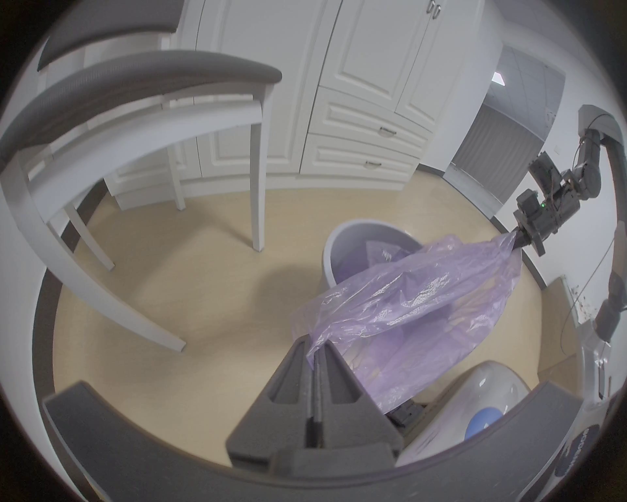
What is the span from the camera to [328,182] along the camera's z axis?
819 mm

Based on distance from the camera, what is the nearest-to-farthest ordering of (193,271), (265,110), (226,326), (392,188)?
(265,110), (226,326), (193,271), (392,188)

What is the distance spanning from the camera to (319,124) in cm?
55.8

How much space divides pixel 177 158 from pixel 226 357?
63.8 centimetres

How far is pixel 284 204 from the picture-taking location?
680 millimetres

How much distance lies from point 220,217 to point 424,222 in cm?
104.1

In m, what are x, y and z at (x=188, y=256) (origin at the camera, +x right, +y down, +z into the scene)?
(-0.365, 0.014, 0.427)

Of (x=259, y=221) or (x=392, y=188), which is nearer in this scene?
(x=259, y=221)

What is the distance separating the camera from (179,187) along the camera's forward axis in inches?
18.66

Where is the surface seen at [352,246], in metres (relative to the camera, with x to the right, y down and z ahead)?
(0.073, -0.010, 0.307)

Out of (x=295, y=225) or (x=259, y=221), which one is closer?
(x=259, y=221)

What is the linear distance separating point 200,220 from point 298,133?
19.06 inches

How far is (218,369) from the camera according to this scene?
10.89 inches

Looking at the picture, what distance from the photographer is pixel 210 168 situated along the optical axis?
1.740 feet

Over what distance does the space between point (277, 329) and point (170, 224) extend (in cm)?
51.7

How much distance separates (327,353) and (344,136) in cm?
78.9

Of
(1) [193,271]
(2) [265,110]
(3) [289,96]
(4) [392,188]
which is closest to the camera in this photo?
(2) [265,110]

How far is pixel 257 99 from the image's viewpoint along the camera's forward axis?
208 millimetres

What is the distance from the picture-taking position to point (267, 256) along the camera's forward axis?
493 millimetres

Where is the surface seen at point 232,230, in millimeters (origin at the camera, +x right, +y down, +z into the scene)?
(-268, -71, 528)

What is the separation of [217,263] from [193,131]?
36.5 cm

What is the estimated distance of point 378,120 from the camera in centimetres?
61.2
